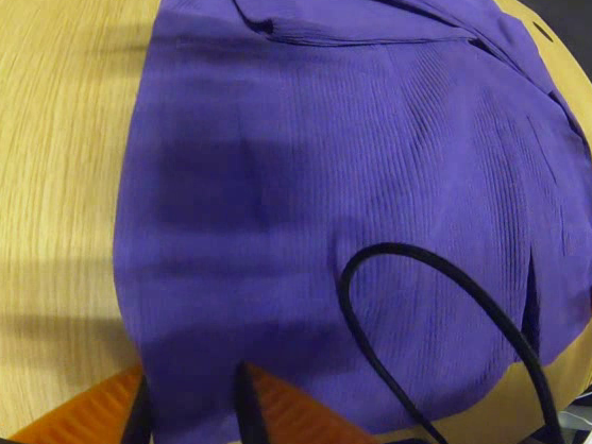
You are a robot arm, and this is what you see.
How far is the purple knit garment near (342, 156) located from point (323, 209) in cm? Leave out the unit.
3
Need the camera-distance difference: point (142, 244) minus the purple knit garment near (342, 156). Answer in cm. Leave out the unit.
-4
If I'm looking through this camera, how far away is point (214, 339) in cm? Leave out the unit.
14
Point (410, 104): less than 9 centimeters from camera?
No
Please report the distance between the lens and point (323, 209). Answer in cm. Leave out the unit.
16
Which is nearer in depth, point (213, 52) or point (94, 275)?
point (94, 275)
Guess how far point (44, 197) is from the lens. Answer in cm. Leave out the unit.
13
